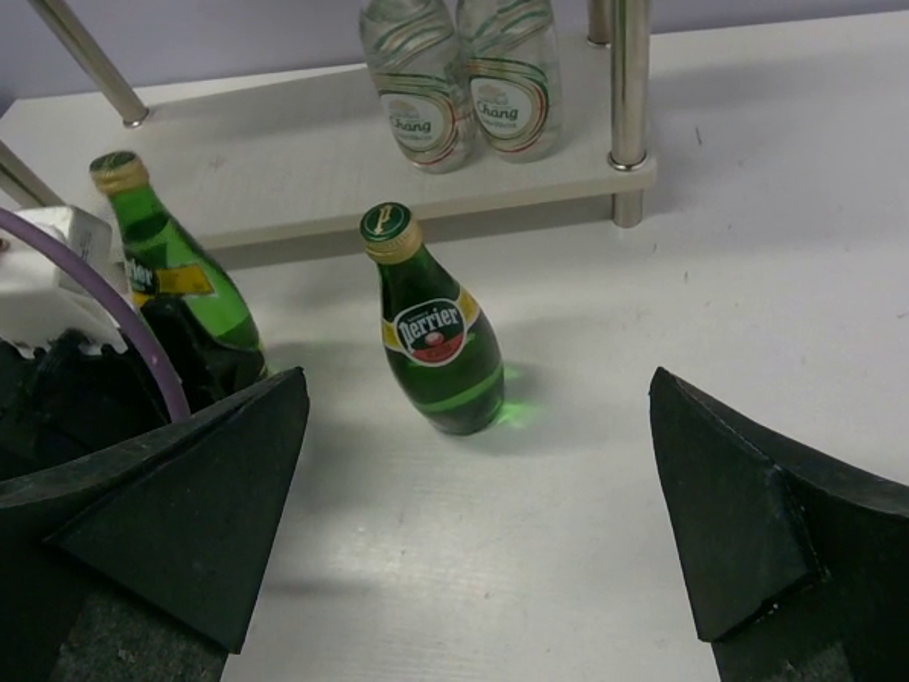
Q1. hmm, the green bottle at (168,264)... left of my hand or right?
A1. left

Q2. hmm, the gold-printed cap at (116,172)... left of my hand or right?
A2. left

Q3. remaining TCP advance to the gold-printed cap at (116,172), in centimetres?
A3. 15.9

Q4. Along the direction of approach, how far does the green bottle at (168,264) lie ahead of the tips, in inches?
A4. 5.8

